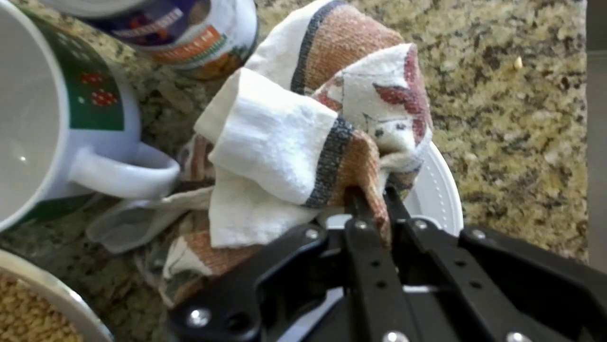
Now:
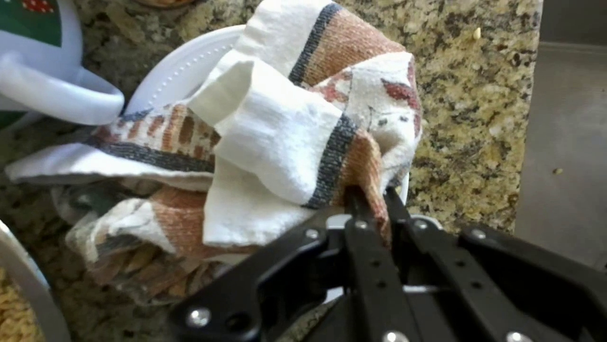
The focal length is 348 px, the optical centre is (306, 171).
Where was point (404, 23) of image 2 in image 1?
[440, 63]
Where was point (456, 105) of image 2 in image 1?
[505, 136]
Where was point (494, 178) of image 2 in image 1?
[558, 207]
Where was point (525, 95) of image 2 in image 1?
[580, 117]
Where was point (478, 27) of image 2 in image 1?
[518, 57]
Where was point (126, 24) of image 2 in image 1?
[176, 97]
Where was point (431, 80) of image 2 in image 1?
[475, 114]
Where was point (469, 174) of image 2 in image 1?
[529, 204]
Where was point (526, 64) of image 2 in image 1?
[576, 87]
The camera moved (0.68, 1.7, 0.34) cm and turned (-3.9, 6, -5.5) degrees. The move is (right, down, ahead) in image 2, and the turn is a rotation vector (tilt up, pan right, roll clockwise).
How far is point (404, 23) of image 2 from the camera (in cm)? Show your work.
Same point in image 1: (440, 63)
Lens distortion: small
Corrected for the turn = (440, 63) rotated by (3.9, -6, 5.5) degrees = (413, 52)
Parallax in y = 52 - 23 = 29 px
Pixels from centre = 52 - 171 = -119 px
Depth = (focal length × move down - pixels from centre × move ahead) / parallax = (348 × 1.7 - (-119) × 0.34) / 29 = (591.6 - (-40.46)) / 29 = 632.06 / 29 = 21.8 cm
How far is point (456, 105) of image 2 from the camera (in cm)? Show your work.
Same point in image 1: (505, 136)
Lens distortion: small
Corrected for the turn = (505, 136) rotated by (3.9, -6, 5.5) degrees = (464, 131)
Parallax in y = 131 - 105 = 26 px
Pixels from centre = 131 - 171 = -40 px
Depth = (focal length × move down - pixels from centre × move ahead) / parallax = (348 × 1.7 - (-40) × 0.34) / 26 = (591.6 - (-13.6)) / 26 = 605.2 / 26 = 23.3 cm
